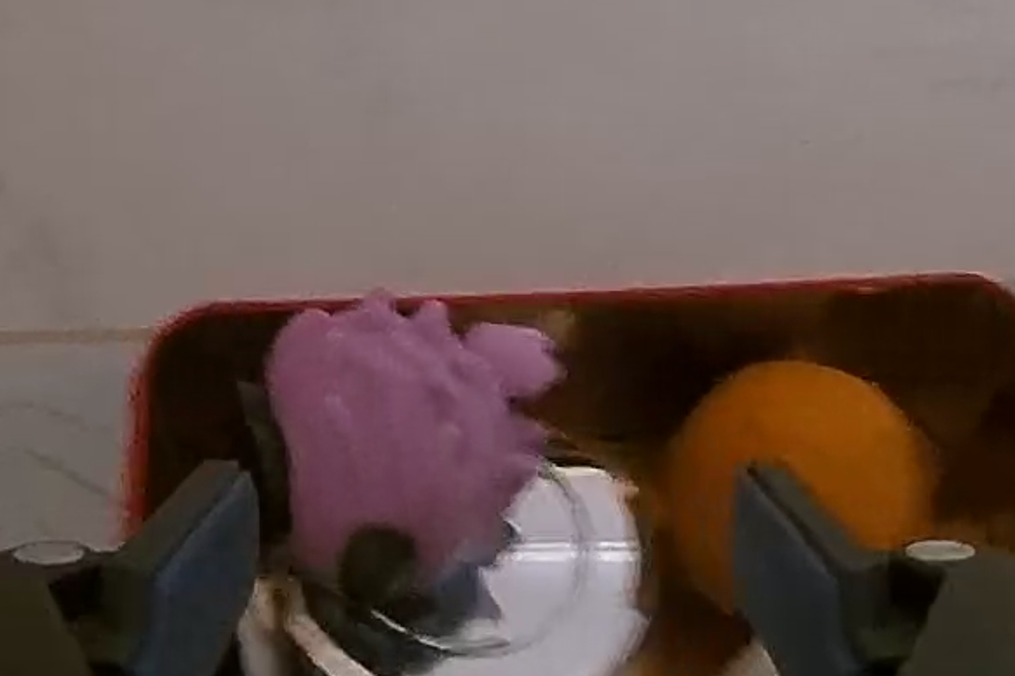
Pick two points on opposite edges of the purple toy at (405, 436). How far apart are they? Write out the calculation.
Physical size: about 4.5 cm
Edge pixels: (283, 435), (544, 439)
Size in the image = sqrt((544 - 283)^2 + (439 - 435)^2) = 261 px
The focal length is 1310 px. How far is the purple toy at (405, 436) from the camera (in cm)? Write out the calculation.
Distance = focal length * physical size / size in the image = 1310 * 4.5 / 261 = 22.6 cm
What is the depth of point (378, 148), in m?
0.367
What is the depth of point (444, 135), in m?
0.373
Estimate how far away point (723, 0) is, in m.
0.433
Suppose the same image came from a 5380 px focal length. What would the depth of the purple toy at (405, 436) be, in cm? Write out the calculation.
Distance = focal length * physical size / size in the image = 5380 * 4.5 / 261 = 92.8 cm
